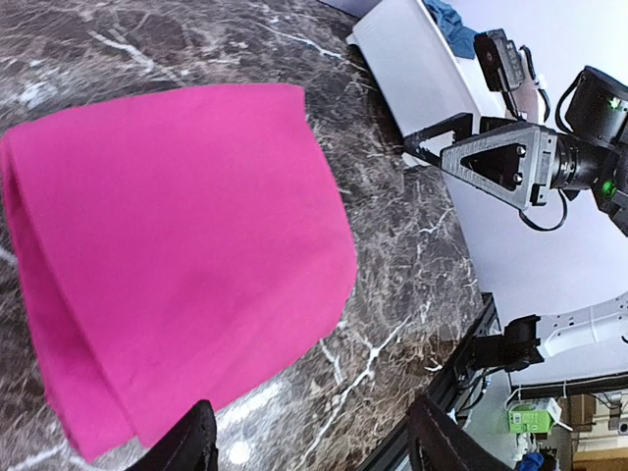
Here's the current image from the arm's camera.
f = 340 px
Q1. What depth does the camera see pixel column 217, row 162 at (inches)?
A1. I'd say 9.7 inches.

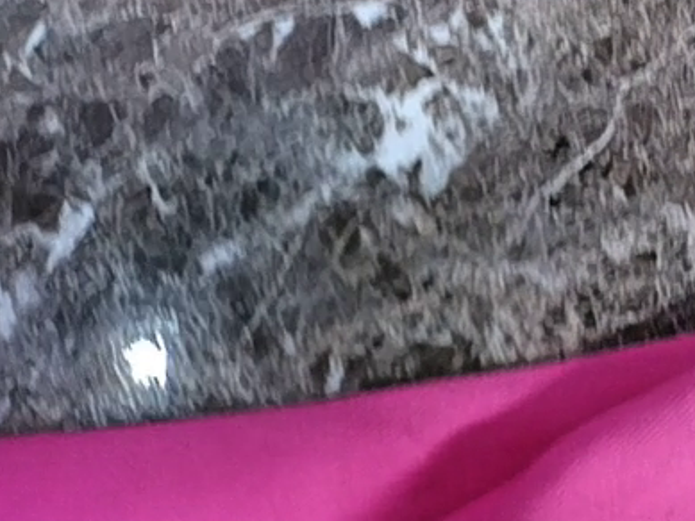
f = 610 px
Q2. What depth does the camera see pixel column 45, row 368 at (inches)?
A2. I'd say 5.8 inches.

